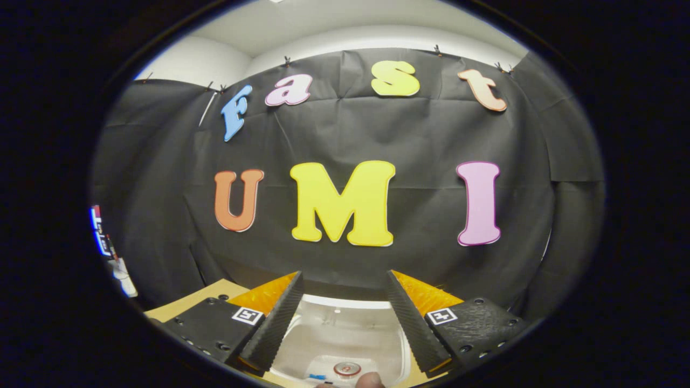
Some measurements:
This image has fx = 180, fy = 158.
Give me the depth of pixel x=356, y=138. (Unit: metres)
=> 0.550m
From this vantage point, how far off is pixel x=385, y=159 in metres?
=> 0.530m
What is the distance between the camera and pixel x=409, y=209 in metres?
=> 0.508m
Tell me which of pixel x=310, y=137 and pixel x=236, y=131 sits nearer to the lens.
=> Pixel x=310, y=137
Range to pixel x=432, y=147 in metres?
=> 0.496m
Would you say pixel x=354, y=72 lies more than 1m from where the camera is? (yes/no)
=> No
